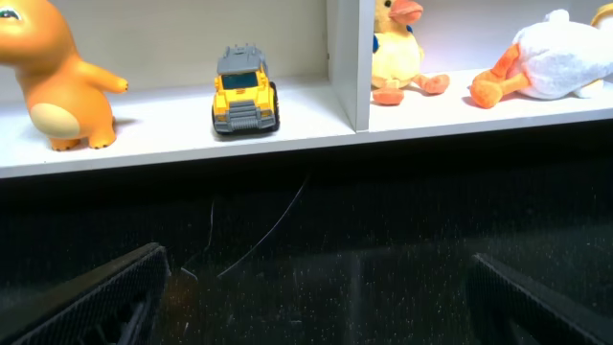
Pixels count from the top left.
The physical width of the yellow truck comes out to 5.6 cm.
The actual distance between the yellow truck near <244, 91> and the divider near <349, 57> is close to 10.8 cm.
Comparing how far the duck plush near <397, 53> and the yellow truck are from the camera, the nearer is the yellow truck.
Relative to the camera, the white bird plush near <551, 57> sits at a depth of 29.3 cm.
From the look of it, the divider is 30.3 cm from the camera.
